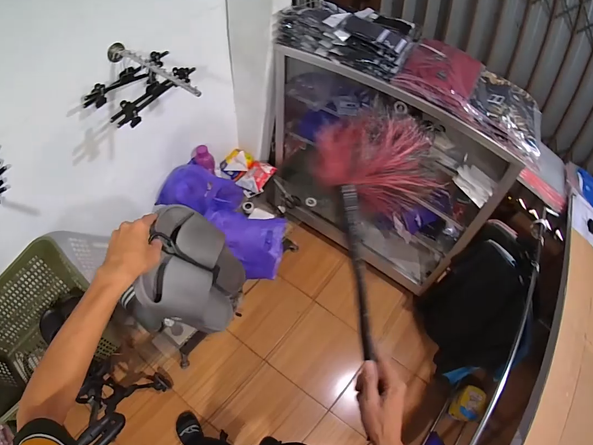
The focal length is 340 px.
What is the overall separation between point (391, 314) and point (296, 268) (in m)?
0.578

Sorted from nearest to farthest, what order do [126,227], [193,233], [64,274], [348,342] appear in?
[126,227], [193,233], [64,274], [348,342]

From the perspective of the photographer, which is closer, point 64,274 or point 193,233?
point 193,233

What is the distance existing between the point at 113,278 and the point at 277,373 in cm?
125.6

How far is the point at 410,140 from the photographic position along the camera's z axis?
482mm

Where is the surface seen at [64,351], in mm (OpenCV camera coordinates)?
(-291, 165, 331)

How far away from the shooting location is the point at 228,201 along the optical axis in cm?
135.7

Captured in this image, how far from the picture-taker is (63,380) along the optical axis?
31.5cm

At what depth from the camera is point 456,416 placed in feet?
4.281

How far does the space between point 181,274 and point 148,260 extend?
84 mm

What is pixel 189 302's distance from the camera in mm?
558

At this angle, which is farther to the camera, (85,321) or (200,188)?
(200,188)

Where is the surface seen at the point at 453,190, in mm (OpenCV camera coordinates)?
(714, -149, 1393)

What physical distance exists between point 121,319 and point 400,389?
1538 millimetres

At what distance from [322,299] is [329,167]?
4.505ft

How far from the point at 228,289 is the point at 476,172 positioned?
38.55 inches

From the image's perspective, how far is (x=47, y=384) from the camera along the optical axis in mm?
298

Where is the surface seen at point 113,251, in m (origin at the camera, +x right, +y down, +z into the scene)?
(-0.270, 0.041, 0.447)

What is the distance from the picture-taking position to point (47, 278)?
3.162 feet

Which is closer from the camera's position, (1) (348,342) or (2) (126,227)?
(2) (126,227)

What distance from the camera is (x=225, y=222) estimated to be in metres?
1.191

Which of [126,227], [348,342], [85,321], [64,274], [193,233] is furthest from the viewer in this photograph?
[348,342]

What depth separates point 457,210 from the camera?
4.720 feet
